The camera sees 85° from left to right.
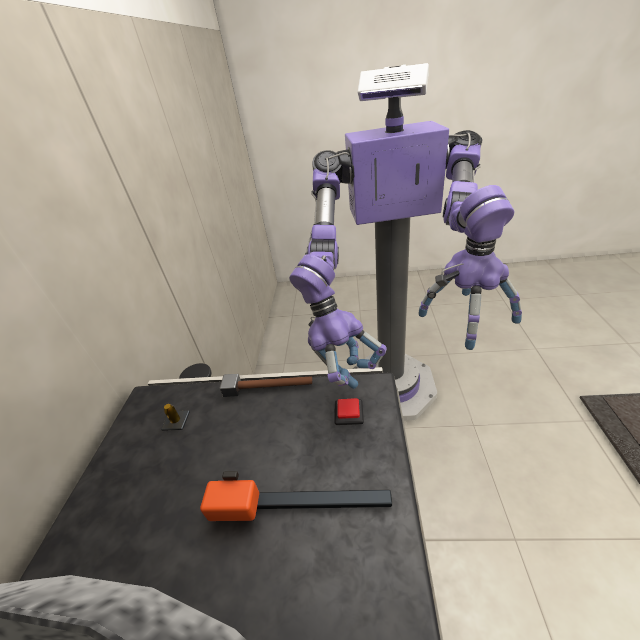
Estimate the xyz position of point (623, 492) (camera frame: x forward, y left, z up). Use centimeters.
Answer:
(151.8, -132.7, -75.5)

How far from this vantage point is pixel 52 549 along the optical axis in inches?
27.69

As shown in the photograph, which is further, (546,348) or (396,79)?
(546,348)

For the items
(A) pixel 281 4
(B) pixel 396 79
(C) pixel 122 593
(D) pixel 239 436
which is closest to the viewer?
(C) pixel 122 593

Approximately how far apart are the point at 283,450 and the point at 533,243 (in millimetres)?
3022

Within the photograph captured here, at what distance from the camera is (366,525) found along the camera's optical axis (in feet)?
2.19

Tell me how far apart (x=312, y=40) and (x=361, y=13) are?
0.32m

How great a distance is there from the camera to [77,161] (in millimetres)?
935

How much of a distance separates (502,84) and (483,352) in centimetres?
176.8

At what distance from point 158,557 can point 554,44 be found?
3.16 metres

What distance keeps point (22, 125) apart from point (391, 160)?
1041 millimetres

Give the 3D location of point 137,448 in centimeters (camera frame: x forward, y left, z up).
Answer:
(87.1, 45.8, -32.3)

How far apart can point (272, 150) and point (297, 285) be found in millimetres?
2170

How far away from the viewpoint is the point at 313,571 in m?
0.62

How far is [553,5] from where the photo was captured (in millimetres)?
2042

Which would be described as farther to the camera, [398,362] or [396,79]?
[398,362]

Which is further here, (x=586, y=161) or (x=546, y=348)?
(x=586, y=161)

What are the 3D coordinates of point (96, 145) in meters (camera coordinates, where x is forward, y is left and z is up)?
(1.012, 0.652, 0.509)

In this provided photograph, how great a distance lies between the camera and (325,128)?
8.142 feet

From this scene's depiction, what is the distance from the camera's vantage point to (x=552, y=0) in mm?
2029

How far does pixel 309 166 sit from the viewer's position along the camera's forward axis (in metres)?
2.64

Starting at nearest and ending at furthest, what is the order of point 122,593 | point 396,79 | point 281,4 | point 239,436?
1. point 122,593
2. point 239,436
3. point 396,79
4. point 281,4

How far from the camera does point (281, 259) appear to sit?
3.14 meters
